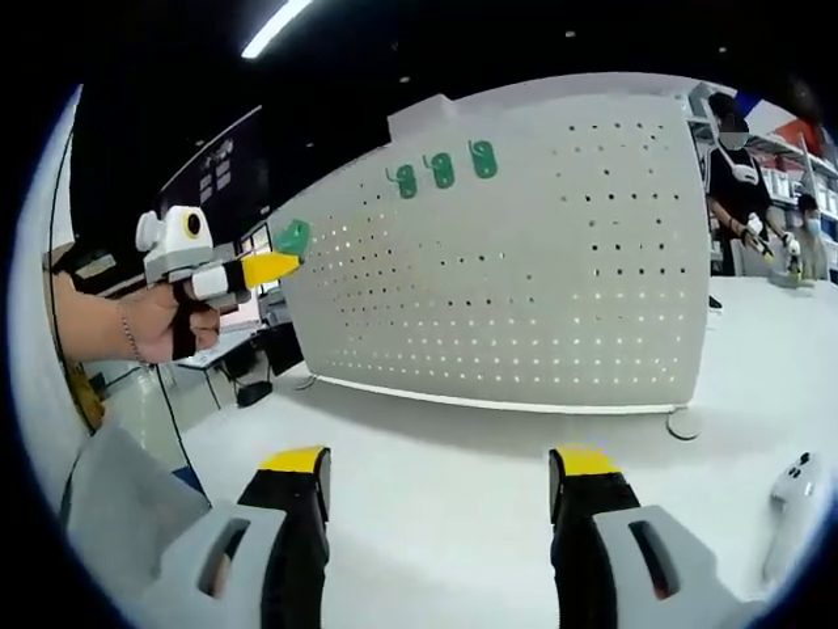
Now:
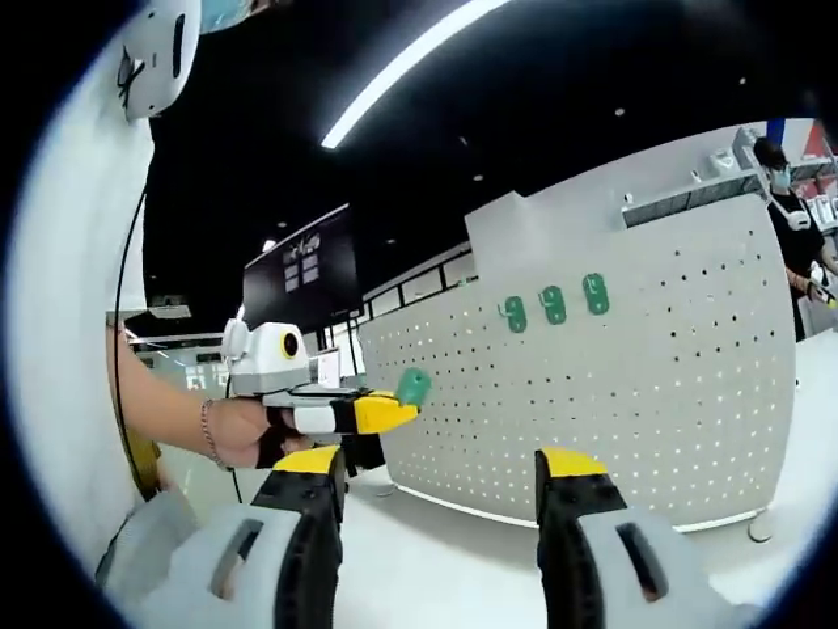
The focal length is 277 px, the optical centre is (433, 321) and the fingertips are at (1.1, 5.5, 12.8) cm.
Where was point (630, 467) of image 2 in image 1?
[528, 333]
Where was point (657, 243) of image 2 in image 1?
[550, 117]
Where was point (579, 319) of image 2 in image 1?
[467, 183]
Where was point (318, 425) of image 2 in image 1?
[213, 286]
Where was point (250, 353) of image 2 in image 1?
[159, 240]
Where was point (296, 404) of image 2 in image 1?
[194, 272]
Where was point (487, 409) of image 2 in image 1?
[384, 277]
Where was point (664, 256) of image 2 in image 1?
[557, 129]
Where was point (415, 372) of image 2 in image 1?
[297, 225]
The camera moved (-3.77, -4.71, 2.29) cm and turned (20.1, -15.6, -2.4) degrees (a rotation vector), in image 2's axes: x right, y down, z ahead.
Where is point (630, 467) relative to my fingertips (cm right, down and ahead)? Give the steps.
Match in image 1: (528, 333)
Lens distortion: too large to triangulate
Depth ≈ 22.5 cm
Right of the camera ≈ 22.5 cm
Down from the camera ≈ 16.6 cm
From the fingertips = (right, down, depth) - fingertips = (22.5, 16.6, 22.5) - (1.1, 5.5, 12.8) = (21.4, 11.1, 9.7) cm
Is that point where the fingertips would close? no
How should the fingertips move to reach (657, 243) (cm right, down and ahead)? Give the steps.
Match in image 1: (550, 117)
Lens distortion: too large to triangulate
Depth ≈ 20.5 cm
Right of the camera ≈ 22.8 cm
Down from the camera ≈ -8.0 cm
From the fingertips = (right, down, depth) - fingertips = (22.8, -8.0, 20.5) - (1.1, 5.5, 12.8) = (21.7, -13.5, 7.7) cm
Is that point where the fingertips would close? no
